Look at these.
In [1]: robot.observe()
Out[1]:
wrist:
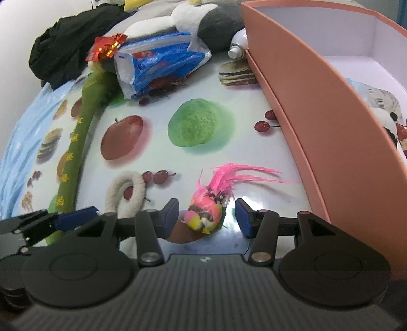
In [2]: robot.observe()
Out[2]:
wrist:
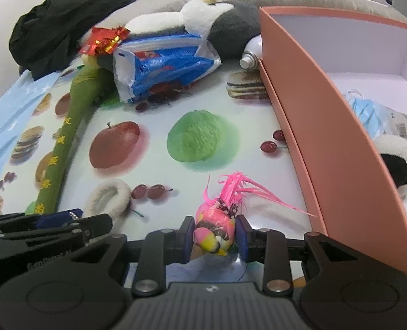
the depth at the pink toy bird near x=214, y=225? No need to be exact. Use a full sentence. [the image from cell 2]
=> The picture puts the pink toy bird near x=214, y=225 at a depth of 14 centimeters.
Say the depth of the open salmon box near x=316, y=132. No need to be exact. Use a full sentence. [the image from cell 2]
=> The distance between the lens and the open salmon box near x=316, y=132 is 16 centimeters.
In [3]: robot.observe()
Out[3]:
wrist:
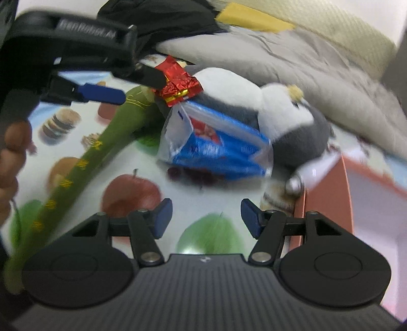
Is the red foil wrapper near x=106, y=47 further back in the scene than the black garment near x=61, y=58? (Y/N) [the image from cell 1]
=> N.
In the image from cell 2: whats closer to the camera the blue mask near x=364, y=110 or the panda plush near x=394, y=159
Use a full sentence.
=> Between the blue mask near x=364, y=110 and the panda plush near x=394, y=159, the one that comes first in depth is the panda plush.
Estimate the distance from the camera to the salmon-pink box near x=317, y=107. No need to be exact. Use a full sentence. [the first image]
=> The depth of the salmon-pink box near x=317, y=107 is 11 centimeters.
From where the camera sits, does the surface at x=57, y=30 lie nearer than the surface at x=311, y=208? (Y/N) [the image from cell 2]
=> N.
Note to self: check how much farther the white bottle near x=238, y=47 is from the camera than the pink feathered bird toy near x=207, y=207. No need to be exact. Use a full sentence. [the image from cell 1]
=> Along the optical axis, the white bottle near x=238, y=47 is offset behind the pink feathered bird toy near x=207, y=207 by 15 centimeters.
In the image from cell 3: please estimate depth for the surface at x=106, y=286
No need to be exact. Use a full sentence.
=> The distance between the camera and the surface at x=106, y=286 comes out to 4 centimeters.
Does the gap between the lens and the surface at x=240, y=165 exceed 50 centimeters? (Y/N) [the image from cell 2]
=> N.
